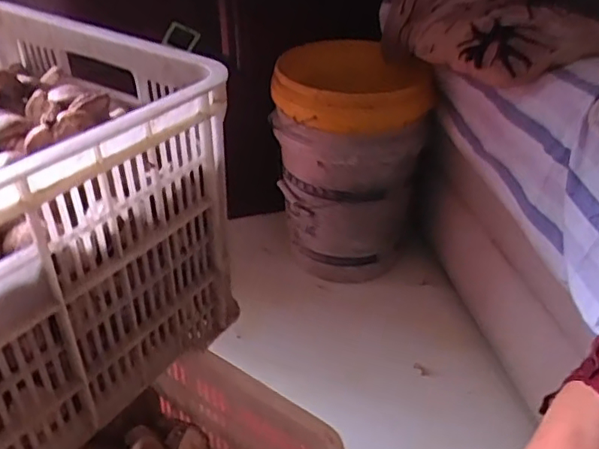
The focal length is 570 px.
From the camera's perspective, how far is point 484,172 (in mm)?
878

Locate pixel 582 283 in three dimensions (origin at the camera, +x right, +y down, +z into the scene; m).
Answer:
(0.304, 0.063, 0.603)

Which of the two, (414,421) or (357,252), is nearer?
(414,421)

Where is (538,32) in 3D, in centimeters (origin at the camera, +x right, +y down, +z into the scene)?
(30.9, -24.8, 73.0)

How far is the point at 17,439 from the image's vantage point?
48.1 cm

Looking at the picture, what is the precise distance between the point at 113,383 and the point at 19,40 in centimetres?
42.0

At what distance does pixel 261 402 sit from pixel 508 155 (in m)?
0.469

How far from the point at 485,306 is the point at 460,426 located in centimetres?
22.6

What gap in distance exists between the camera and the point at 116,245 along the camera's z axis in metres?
0.499

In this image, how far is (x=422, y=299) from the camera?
113.5cm

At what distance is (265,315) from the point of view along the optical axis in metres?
1.107

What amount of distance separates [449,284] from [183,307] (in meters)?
0.683

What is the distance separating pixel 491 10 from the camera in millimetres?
799

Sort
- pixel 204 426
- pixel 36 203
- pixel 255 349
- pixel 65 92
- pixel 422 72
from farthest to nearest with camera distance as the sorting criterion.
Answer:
pixel 255 349, pixel 422 72, pixel 204 426, pixel 65 92, pixel 36 203

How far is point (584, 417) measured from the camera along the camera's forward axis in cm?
33.2

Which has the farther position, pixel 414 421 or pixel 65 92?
pixel 414 421

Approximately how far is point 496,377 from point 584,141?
48.9 cm

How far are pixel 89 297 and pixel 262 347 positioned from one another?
1.943 ft

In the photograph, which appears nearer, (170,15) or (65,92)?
(65,92)

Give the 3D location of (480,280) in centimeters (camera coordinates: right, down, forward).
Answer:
(33.6, 10.4, 105.2)

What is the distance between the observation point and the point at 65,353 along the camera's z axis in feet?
1.612

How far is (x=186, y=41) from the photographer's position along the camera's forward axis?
1.092 m

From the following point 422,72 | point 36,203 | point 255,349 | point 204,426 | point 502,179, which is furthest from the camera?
point 255,349
